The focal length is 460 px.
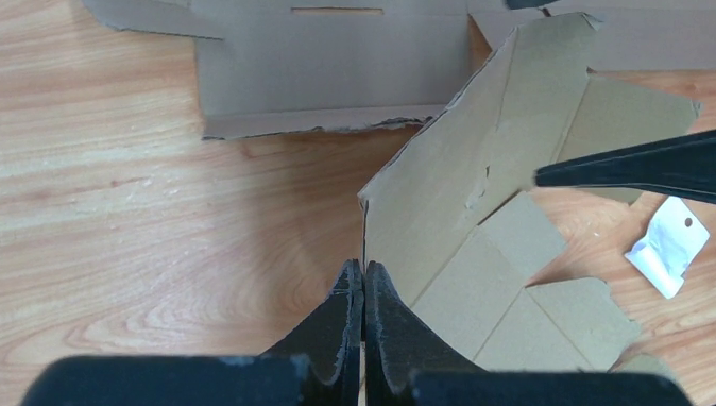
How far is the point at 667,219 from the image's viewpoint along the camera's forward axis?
0.349 meters

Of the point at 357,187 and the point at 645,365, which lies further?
the point at 645,365

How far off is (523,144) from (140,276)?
0.768 ft

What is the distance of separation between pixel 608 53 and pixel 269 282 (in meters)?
0.292

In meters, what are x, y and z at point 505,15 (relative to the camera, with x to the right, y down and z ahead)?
(0.102, -0.129, 0.318)

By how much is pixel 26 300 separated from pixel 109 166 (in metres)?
0.086

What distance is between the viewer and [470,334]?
309 mm

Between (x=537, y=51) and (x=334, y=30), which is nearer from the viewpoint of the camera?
(x=537, y=51)

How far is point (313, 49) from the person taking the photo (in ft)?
0.953

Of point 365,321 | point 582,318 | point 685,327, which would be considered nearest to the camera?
point 365,321

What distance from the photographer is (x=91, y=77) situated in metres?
0.263

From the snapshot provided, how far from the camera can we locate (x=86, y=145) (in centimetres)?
26.2

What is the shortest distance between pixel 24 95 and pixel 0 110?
1.4 centimetres

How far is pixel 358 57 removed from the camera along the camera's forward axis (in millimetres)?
297

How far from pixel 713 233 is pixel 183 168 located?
16.02 inches

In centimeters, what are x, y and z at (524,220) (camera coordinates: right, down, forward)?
(11.6, 1.2, 31.7)

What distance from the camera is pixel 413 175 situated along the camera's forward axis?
6.62 inches

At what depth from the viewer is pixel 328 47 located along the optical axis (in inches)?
11.52

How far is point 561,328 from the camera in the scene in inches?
12.89

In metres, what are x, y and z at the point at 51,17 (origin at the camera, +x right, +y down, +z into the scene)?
(-0.170, -0.103, 0.259)

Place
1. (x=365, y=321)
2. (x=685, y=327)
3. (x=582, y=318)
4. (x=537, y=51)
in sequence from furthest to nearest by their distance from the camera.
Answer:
(x=685, y=327)
(x=582, y=318)
(x=537, y=51)
(x=365, y=321)

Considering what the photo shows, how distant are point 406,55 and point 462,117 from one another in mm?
139

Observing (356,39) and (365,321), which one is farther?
(356,39)
